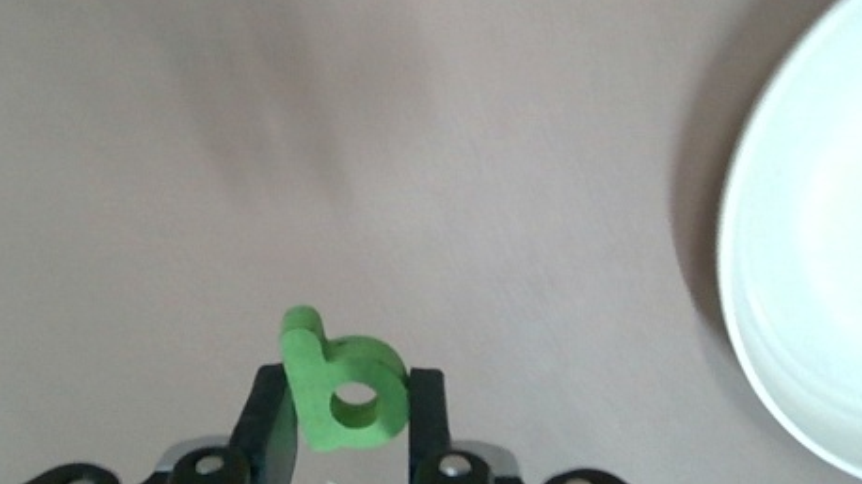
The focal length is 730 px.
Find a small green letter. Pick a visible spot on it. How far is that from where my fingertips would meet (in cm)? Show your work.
Where the fingertips would meet: at (349, 438), depth ≈ 16.4 cm
Small green letter: at (320, 362), depth ≈ 15.1 cm
Forward = object depth − fingertip depth = 15.1 − 16.4 = -1.3 cm
Right of the fingertips ≈ -0.5 cm
Down from the fingertips ≈ -2.1 cm
Distance = √(forward² + right² + down²) = √((-1.3)² + (-0.5)² + (-2.1)²) = 2.5 cm
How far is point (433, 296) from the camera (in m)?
0.26
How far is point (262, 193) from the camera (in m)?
0.25
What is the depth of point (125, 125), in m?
0.24
